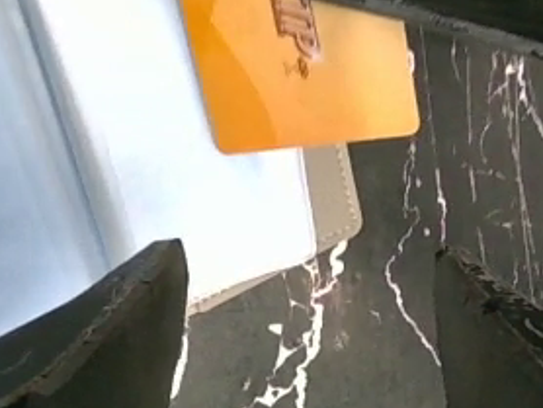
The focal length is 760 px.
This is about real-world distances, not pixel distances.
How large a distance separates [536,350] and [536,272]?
203 millimetres

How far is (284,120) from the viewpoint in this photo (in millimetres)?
191

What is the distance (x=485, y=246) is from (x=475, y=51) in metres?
0.07

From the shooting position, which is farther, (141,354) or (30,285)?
(30,285)

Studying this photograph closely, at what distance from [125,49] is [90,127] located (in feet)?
0.07

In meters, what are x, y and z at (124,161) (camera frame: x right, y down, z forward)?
(-0.038, -0.011, 0.198)

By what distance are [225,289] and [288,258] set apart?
2.2 cm

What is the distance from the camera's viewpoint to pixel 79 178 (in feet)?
0.64

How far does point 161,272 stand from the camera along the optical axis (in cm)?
13.2

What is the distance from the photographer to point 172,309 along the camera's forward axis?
144 millimetres

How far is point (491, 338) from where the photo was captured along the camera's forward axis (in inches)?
4.10

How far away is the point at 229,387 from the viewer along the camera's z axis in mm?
226

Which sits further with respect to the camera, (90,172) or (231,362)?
(231,362)

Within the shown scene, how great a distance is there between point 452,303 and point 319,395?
0.386 ft

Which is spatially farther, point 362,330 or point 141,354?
point 362,330

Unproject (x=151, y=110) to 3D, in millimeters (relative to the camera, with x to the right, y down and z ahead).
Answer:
(-31, -25, 199)

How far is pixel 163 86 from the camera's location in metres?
0.20

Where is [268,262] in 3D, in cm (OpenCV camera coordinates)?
(-0.1, 1.7, 22.5)

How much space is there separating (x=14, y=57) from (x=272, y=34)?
6.2cm

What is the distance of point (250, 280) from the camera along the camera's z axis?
223 millimetres

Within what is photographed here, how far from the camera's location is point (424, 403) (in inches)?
10.42

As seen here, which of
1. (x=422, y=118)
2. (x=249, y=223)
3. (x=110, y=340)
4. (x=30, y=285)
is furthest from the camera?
(x=422, y=118)

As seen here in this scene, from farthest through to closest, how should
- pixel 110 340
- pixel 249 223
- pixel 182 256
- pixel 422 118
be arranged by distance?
pixel 422 118
pixel 249 223
pixel 182 256
pixel 110 340
